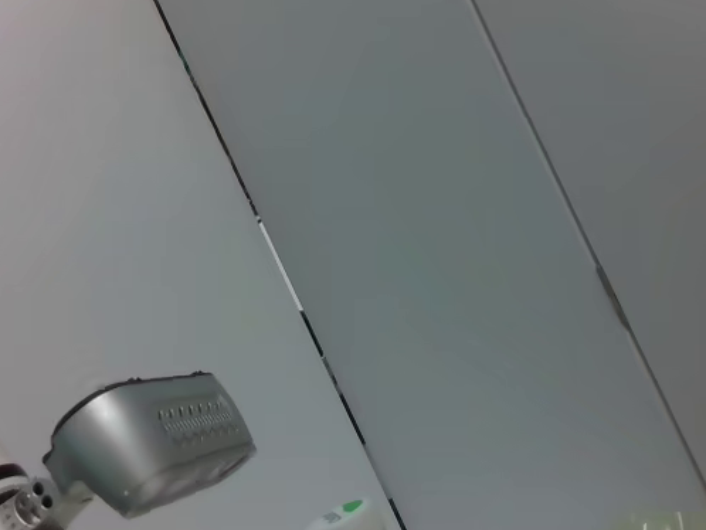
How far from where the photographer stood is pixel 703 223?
20.12 inches

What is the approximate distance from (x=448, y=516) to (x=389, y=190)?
334 mm

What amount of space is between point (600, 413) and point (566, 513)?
116 mm

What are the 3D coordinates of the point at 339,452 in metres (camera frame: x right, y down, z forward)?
(-0.014, 0.198, 0.905)

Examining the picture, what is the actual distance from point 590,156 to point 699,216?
0.268ft

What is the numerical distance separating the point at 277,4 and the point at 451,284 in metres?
0.292

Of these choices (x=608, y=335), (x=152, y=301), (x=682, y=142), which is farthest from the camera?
(x=152, y=301)

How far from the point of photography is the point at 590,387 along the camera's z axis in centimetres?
62.8

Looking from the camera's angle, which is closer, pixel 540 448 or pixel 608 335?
pixel 608 335

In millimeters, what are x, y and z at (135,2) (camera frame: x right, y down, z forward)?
(-228, -276, 923)

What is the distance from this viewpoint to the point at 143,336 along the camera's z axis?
845 mm

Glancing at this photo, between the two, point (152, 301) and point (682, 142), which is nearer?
point (682, 142)

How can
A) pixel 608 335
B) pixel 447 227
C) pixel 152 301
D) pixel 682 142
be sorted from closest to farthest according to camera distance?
1. pixel 682 142
2. pixel 608 335
3. pixel 447 227
4. pixel 152 301

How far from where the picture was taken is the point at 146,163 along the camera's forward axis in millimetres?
887

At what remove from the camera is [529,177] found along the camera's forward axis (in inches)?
23.78

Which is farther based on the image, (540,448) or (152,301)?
(152,301)

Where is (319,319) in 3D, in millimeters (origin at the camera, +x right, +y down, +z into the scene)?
(-35, 57, 899)

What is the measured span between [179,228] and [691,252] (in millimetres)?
529

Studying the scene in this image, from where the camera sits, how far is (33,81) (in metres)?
0.857

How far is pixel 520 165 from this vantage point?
606 millimetres

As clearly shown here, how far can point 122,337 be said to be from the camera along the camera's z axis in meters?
0.836

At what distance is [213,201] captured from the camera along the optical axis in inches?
35.78

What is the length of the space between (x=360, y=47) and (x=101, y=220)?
1.062 feet
